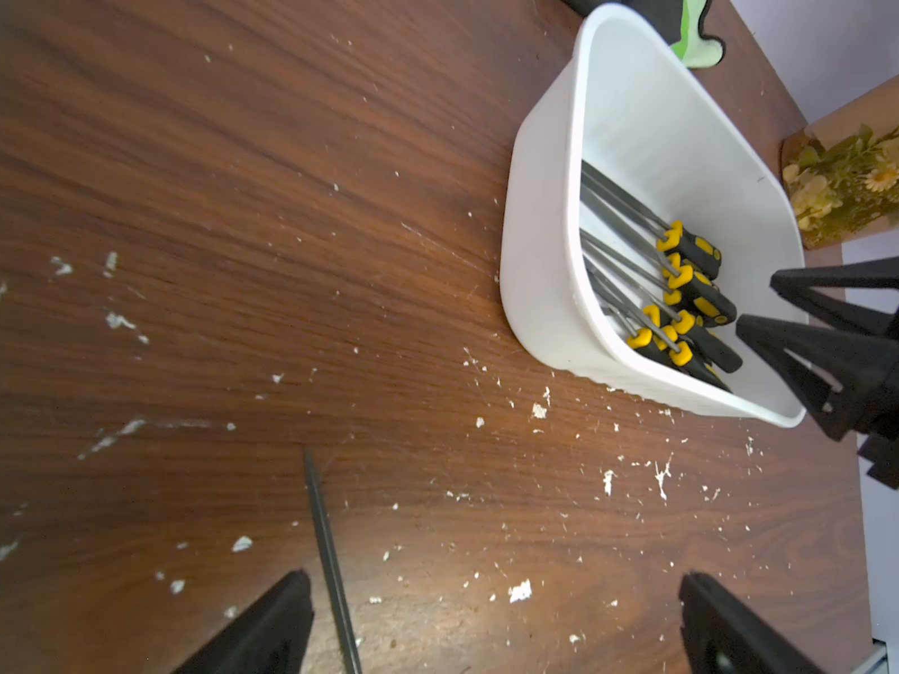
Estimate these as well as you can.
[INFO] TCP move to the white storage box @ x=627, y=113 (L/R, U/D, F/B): Right by 80 millimeters; up by 111 millimeters; forward by 198 millimeters.
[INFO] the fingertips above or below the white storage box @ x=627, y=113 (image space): Below.
